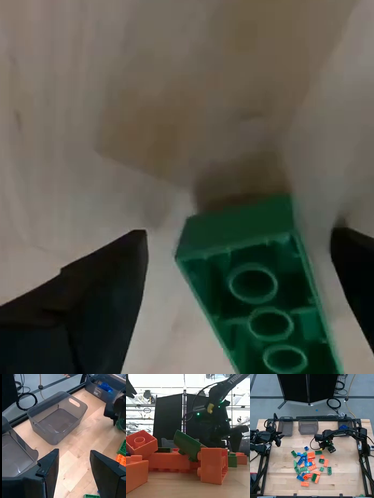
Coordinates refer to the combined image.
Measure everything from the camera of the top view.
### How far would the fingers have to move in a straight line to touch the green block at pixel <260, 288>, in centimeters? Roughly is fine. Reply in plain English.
From the end effector fingertips to the green block at pixel <260, 288> it is 2 cm.

